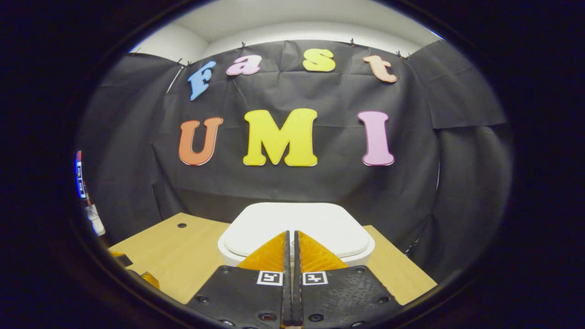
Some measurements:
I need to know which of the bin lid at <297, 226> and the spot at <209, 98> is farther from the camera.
spot at <209, 98>
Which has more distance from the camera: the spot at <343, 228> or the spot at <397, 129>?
spot at <397, 129>
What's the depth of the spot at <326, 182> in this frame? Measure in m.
0.641
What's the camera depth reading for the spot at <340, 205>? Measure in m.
0.644
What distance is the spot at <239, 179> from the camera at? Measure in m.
0.665
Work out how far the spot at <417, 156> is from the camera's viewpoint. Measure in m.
0.574
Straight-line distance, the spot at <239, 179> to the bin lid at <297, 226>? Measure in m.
0.534
